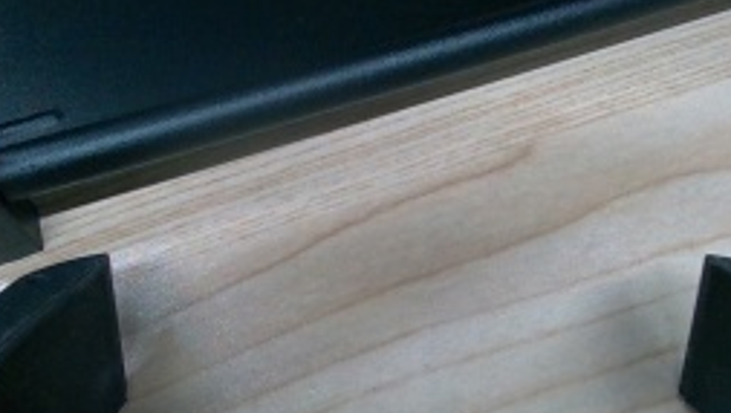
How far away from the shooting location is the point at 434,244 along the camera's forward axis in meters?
0.13

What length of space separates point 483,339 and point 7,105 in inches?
4.05

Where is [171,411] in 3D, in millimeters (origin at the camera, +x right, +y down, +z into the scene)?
(-34, 36, 106)

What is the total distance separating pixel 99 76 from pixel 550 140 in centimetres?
9.4

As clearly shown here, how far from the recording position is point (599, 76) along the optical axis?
0.15 m

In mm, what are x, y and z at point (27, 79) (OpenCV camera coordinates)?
(-68, -25, 125)

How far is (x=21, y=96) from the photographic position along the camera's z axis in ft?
0.40

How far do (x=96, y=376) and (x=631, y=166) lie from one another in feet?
0.36

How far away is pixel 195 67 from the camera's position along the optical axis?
5.03 inches

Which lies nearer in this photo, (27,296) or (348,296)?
(27,296)

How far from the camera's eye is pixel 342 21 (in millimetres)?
135

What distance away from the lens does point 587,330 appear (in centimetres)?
11.9

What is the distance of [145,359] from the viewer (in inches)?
4.37

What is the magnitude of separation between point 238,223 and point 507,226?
0.179 feet

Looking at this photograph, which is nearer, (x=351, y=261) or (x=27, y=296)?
(x=27, y=296)

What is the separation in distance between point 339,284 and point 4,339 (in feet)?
0.21

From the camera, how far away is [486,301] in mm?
121

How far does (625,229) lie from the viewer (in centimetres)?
12.8

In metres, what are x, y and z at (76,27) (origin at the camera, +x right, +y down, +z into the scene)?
(-0.061, -0.038, 0.132)
